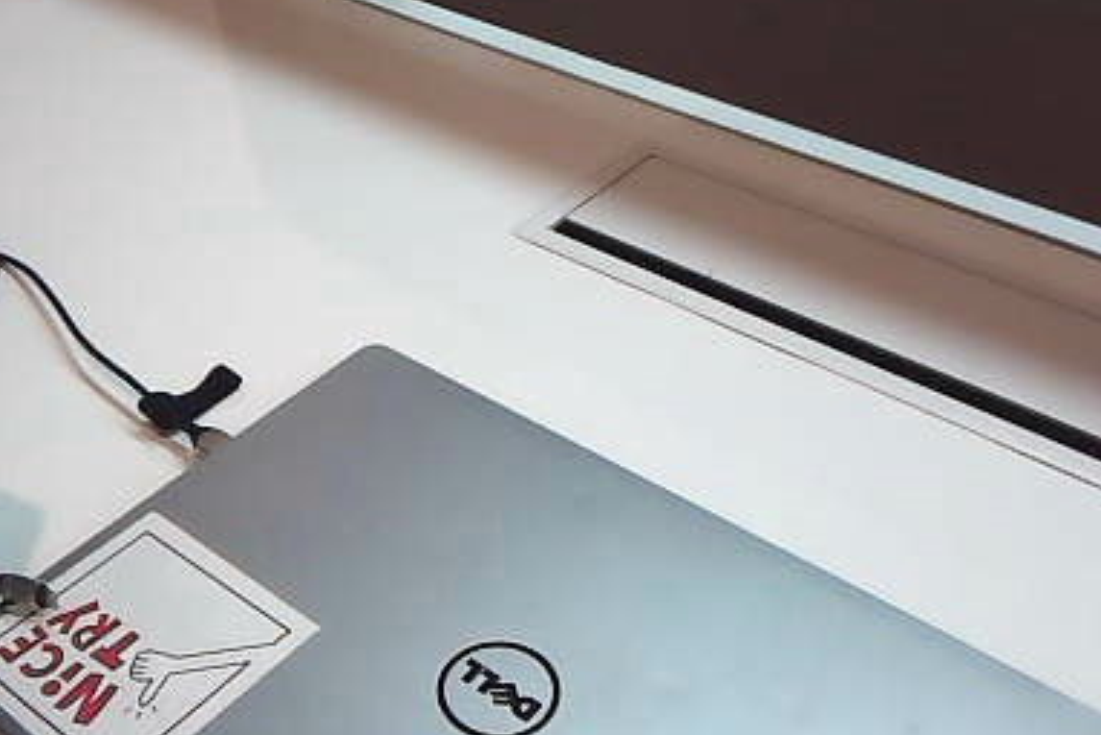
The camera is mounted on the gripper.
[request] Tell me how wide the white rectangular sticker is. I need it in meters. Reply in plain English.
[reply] I'd put it at 0.089 m.
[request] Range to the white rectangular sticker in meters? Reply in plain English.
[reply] That's 0.451 m.
